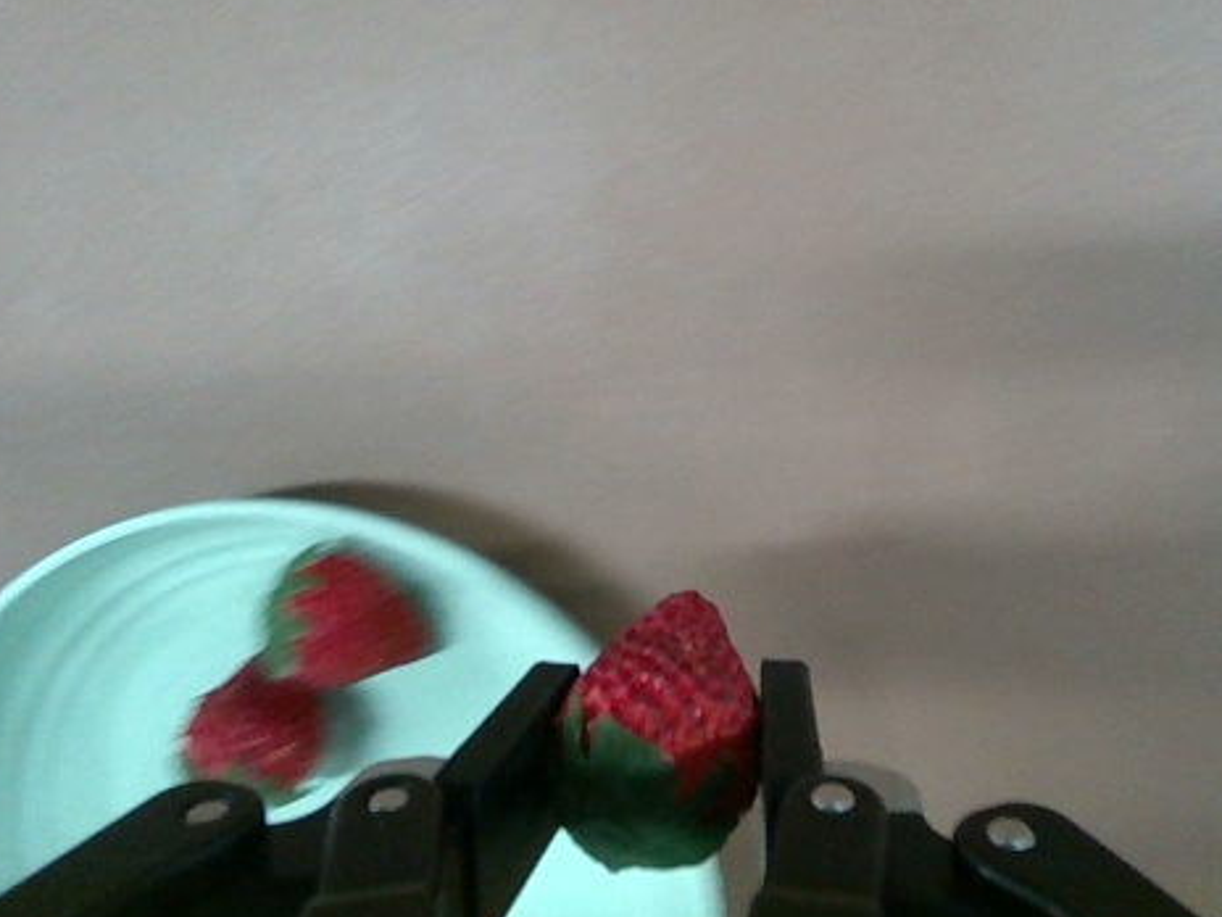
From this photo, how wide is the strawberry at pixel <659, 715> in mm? My estimate is 28mm.
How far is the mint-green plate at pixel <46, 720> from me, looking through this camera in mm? It's roughly 253mm from the lens.
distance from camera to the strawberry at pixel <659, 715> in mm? About 139mm.
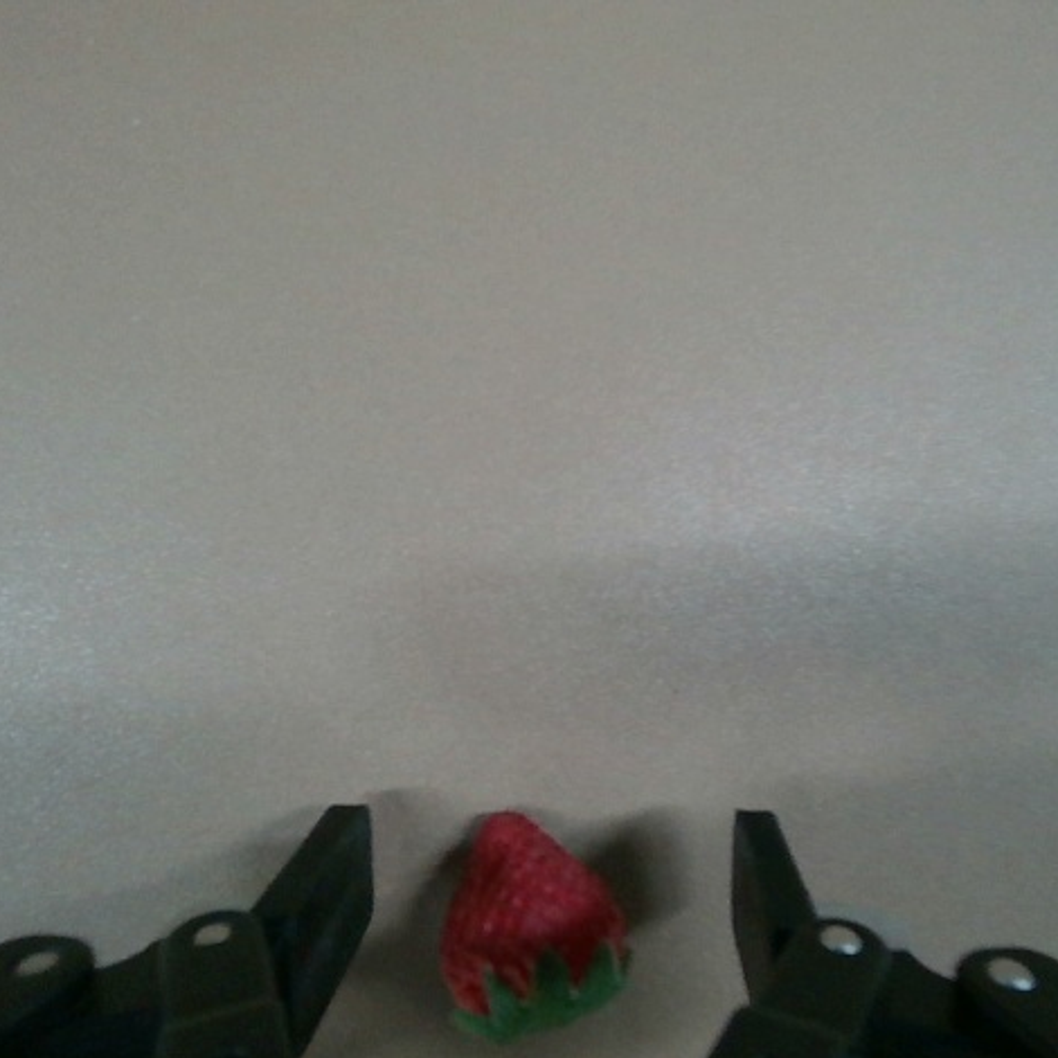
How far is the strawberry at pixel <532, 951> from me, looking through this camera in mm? It's roughly 137mm from the lens.
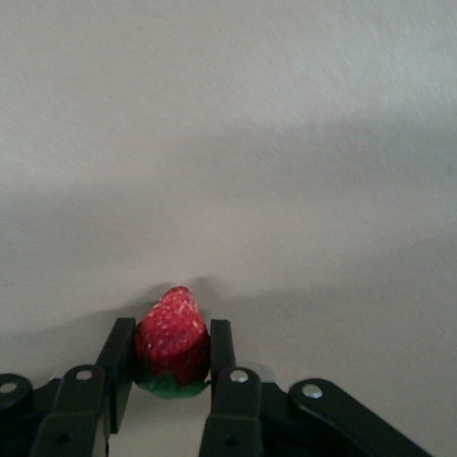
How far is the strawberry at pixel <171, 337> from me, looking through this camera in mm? It's roughly 141mm from the lens.
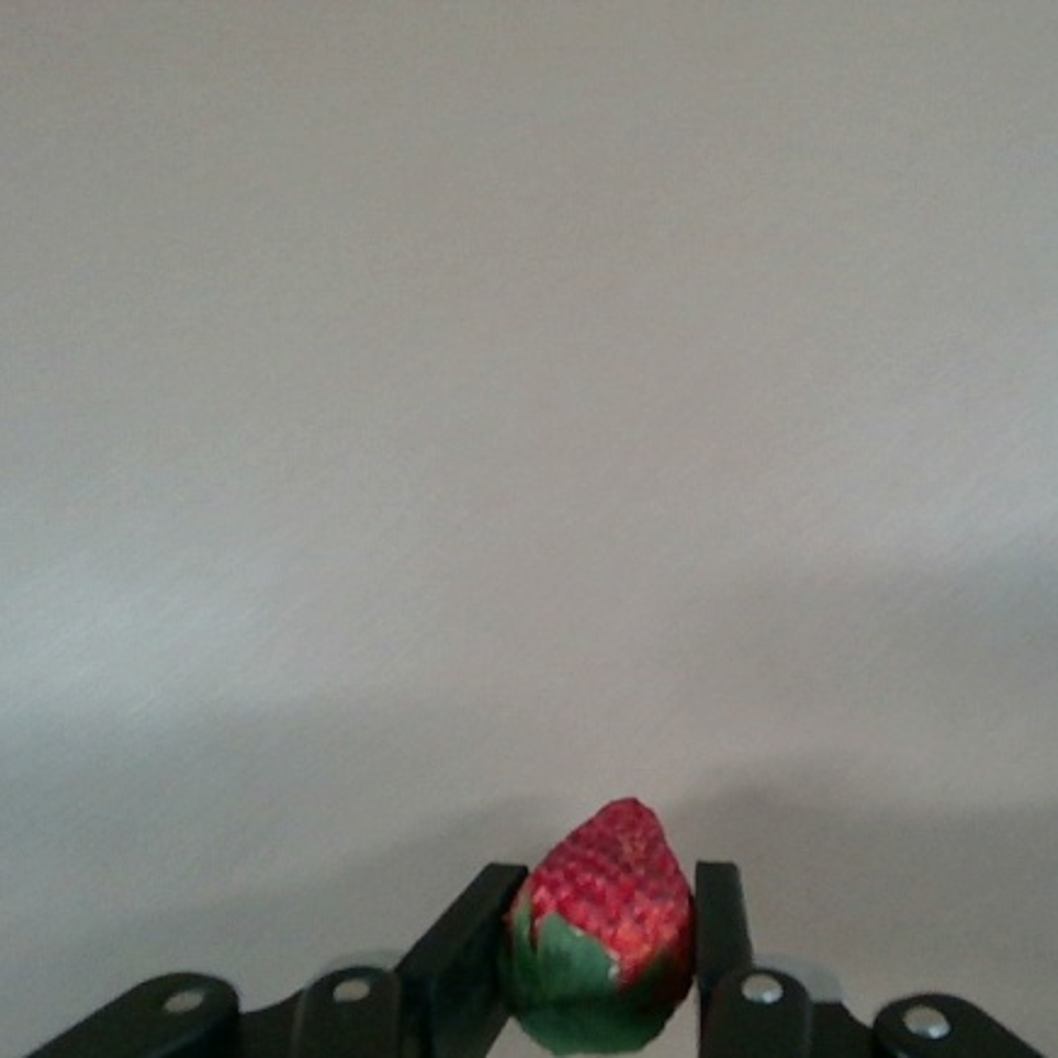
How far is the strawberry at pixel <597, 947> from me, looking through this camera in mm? It's roughly 137mm from the lens.
